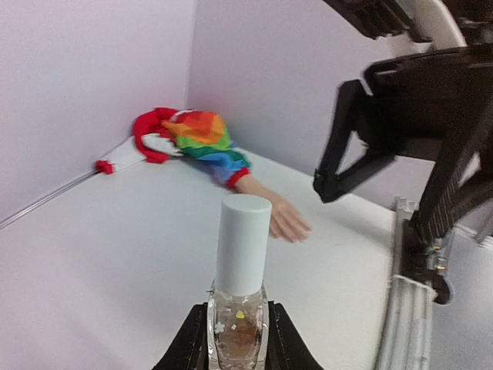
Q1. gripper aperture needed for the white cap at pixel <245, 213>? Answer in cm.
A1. 1.4

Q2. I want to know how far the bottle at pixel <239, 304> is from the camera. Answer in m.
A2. 0.079

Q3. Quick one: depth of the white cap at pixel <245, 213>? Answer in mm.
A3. 74

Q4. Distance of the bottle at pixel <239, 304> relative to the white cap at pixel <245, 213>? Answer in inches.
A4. 1.2

